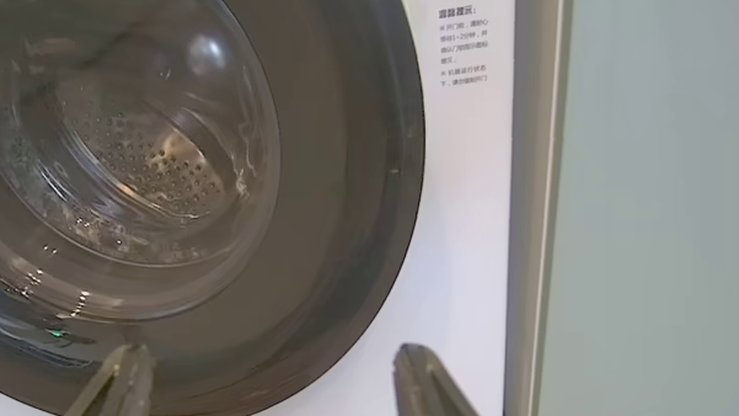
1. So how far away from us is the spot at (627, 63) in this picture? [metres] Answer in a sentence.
The camera is separated from the spot at (627, 63) by 0.43 m.
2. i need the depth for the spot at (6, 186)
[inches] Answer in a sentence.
The spot at (6, 186) is at a depth of 18 in.
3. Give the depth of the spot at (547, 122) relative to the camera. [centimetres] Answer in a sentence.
The spot at (547, 122) is at a depth of 45 cm.
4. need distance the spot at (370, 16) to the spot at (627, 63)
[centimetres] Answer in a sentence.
The vector from the spot at (370, 16) to the spot at (627, 63) has a length of 18 cm.
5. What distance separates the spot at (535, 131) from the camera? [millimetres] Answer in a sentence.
Looking through the camera, the spot at (535, 131) is about 448 mm away.
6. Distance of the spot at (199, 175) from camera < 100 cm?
Yep.
